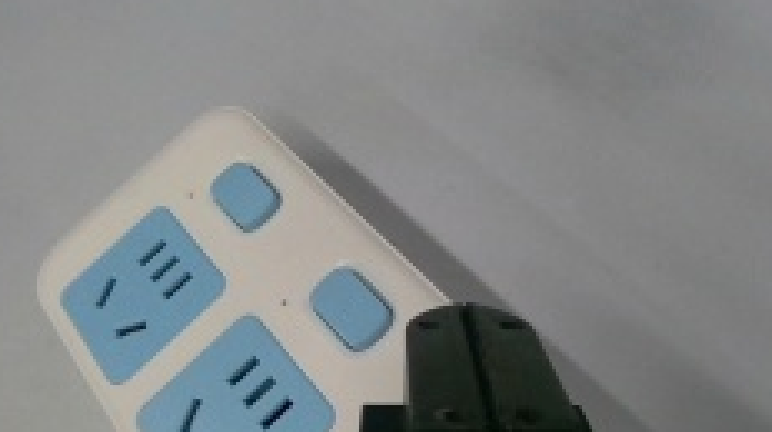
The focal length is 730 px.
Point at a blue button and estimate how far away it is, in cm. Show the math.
Location: (347, 300)
Edge pixels: (333, 328), (371, 290)
Size in pixels = sqrt((371 - 333)**2 + (328 - 290)**2) = 54 px
Real size ~ 1.1 cm
Depth = focal length * real size / size in pixels = 730 * 1.1 / 54 = 14.9 cm
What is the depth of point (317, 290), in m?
0.15
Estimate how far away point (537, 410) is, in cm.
7.9
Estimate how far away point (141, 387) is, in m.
0.16
